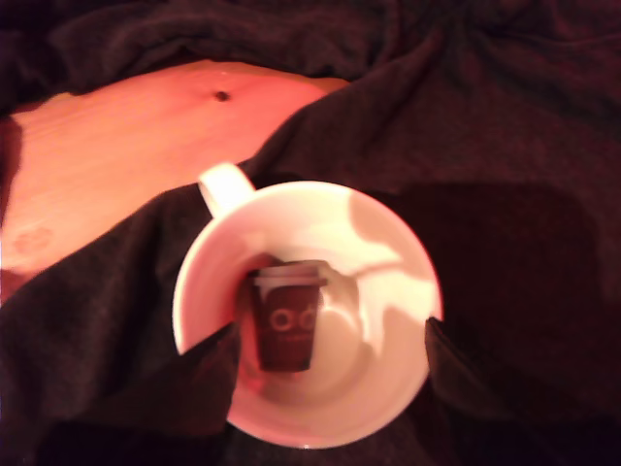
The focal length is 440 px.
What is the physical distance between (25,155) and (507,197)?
10.12 inches

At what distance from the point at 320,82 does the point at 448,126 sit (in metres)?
0.080

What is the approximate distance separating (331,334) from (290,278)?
0.030 m

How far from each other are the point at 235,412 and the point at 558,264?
0.637 feet

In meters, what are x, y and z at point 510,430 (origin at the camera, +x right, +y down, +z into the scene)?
(0.035, 0.035, 0.079)

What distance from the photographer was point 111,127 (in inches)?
9.30

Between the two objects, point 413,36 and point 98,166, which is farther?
point 413,36

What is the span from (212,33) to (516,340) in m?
0.229

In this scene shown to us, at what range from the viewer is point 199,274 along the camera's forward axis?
0.459 ft

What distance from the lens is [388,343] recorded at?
0.159 m

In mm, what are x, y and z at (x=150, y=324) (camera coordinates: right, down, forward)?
(-72, 39, 196)

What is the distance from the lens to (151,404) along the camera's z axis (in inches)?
3.27

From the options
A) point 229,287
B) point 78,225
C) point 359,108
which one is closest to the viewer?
point 229,287

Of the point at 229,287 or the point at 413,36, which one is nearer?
the point at 229,287

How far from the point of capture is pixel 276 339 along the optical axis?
0.180 m

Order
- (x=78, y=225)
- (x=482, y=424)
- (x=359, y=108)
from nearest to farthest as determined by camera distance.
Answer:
(x=482, y=424) → (x=78, y=225) → (x=359, y=108)

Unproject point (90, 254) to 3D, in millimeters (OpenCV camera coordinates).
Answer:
(-101, 8, 200)

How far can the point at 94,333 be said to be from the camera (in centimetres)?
18.5

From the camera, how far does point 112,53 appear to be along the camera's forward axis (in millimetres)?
240

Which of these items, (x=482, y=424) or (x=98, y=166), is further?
(x=98, y=166)

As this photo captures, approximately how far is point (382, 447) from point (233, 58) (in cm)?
22.1

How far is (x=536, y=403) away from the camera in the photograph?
80mm

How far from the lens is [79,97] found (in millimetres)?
240
